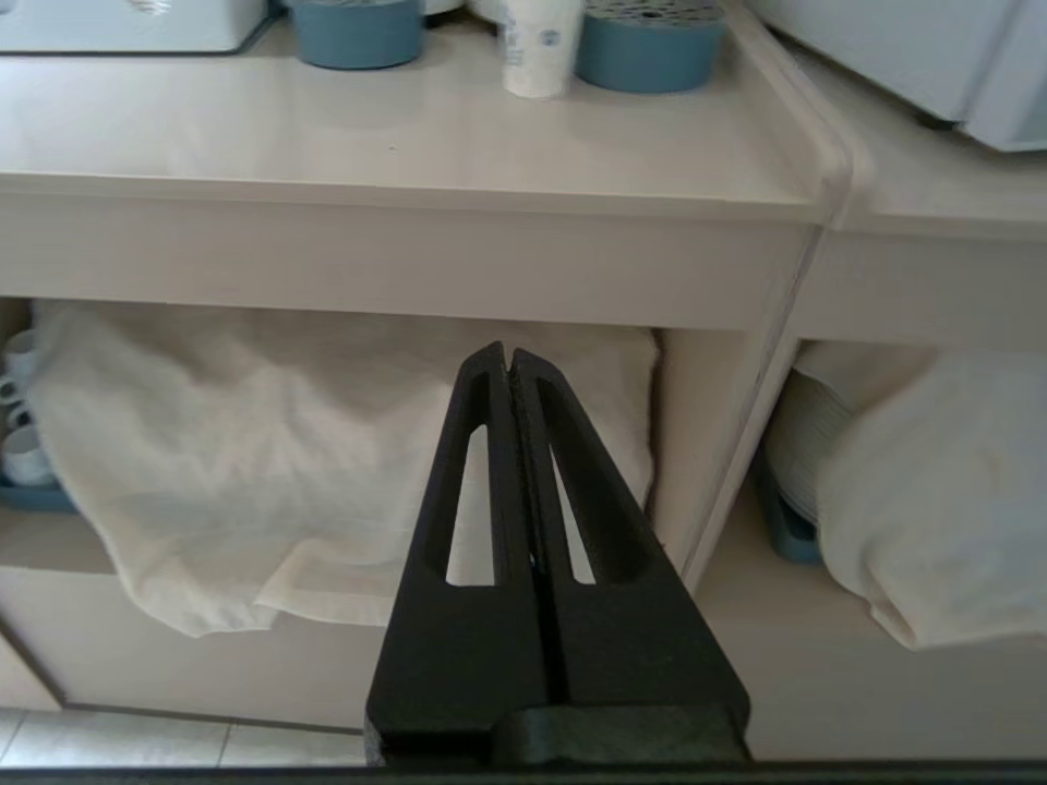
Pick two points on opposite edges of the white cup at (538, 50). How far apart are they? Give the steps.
True span ≈ 5.6 cm
Edge pixels: (504, 50), (577, 50)
Span in the image = 577 - 504 = 73 px
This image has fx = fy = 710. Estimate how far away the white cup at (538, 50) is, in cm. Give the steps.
Depth = focal length · true span / span in the image = 710 · 5.6 / 73 = 54.5 cm
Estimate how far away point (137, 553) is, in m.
0.796
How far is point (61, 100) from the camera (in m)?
0.569
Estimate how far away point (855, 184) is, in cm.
42.2
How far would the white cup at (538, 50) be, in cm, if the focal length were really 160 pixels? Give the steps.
Depth = focal length · true span / span in the image = 160 · 5.6 / 73 = 12.3 cm
